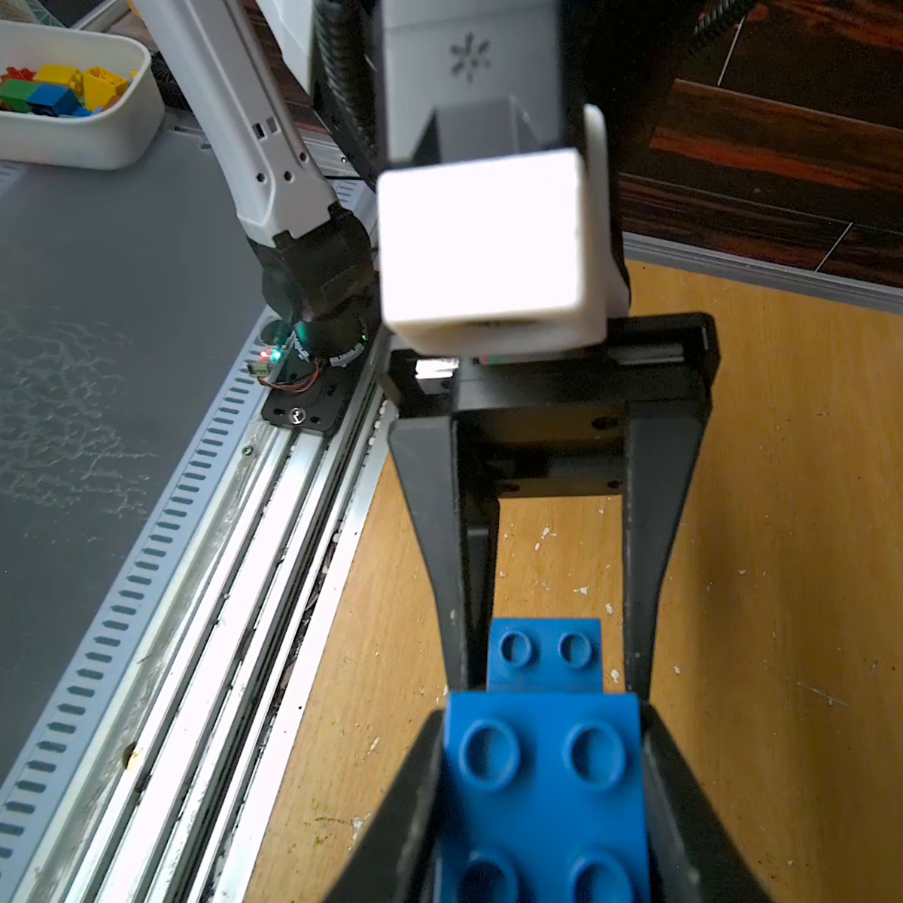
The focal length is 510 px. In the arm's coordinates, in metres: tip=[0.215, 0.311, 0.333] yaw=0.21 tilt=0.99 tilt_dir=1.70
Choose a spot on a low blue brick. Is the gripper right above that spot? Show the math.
Low blue brick: pixel (544, 652)
Where the gripper would land: (528, 736)
Gap right in the picture ≈ 0.003 m
Gap up in the picture ≈ 0.014 m
Picture right, in the arm's axes = (cos(yaw), sin(yaw)) = (cos(0.21), sin(0.21)) = (0.978, 0.208)
Picture up, in the arm's axes = (-sin(yaw), cos(yaw)) = (-0.208, 0.978)
Move = gap right × picture right + gap up × picture up = 0.003 × (0.978, 0.208) + 0.014 × (-0.208, 0.978) = (0.000, 0.014) m
Target = tip + move = (0.215, 0.311) + (0.000, 0.014) = (0.215, 0.325) m
Distance to move = √(0.000² + 0.014²) = 0.014 m
Lined up (within 0.02 m)? 0.014 < 0.02, so yes
